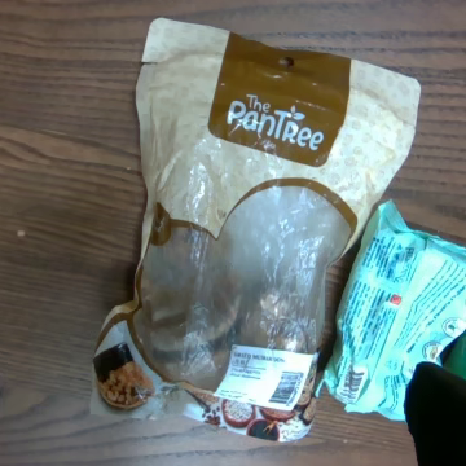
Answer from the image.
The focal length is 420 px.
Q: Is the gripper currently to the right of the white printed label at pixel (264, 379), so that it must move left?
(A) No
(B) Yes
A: A
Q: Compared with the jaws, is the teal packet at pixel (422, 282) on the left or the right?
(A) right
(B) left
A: A
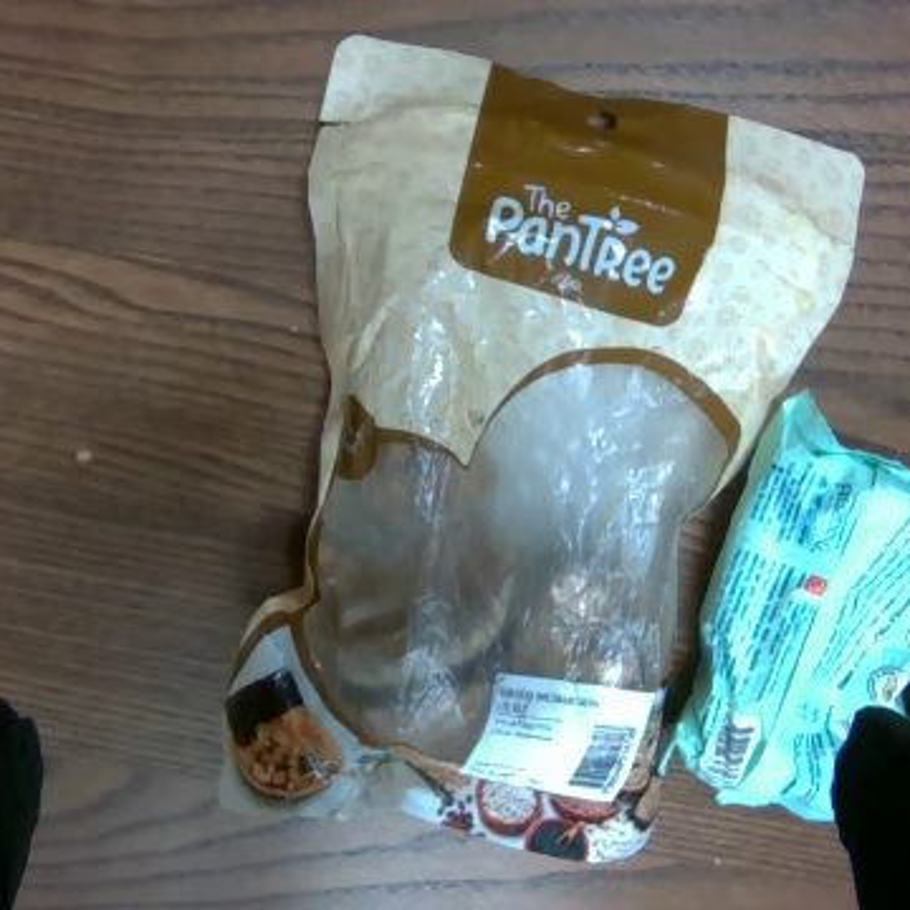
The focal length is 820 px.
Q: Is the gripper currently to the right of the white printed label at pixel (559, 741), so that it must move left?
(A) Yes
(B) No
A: B
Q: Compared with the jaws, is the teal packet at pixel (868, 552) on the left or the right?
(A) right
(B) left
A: A
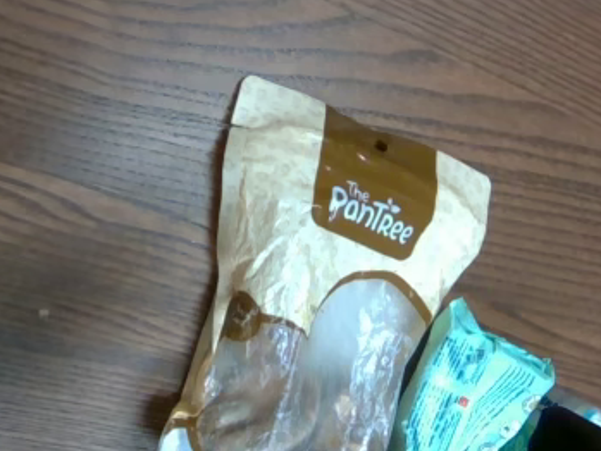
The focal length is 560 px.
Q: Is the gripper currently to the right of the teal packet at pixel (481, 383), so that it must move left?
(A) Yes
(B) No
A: B
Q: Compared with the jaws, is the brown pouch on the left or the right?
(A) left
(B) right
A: B
